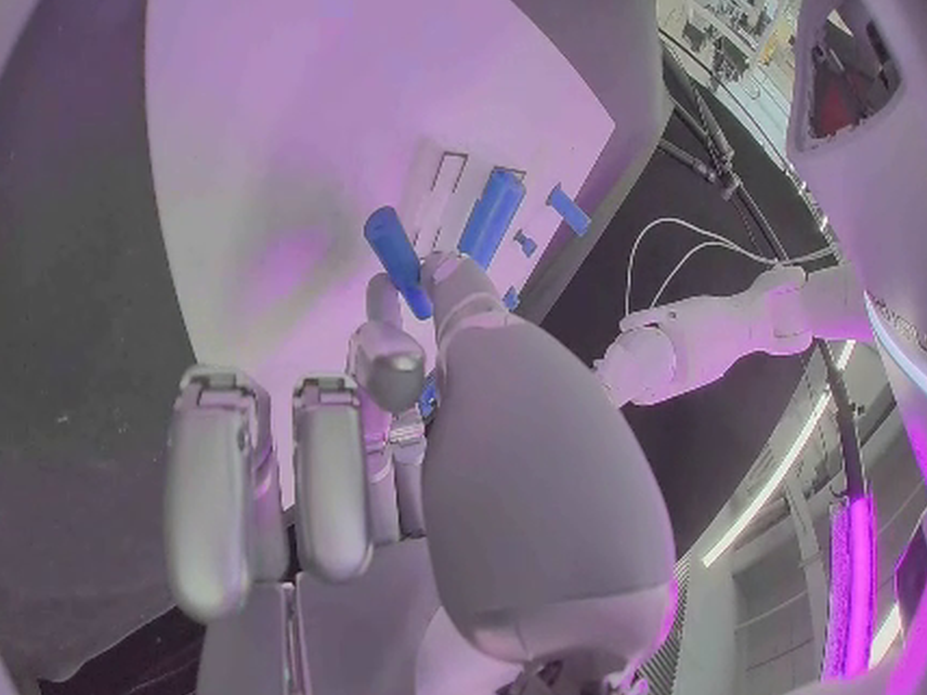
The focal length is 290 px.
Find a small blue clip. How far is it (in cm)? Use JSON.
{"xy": [570, 208], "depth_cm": 23.3}
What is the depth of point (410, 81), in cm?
9.6
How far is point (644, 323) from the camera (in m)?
0.350
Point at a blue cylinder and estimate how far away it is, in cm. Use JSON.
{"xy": [492, 213], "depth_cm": 15.7}
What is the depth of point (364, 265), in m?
0.149
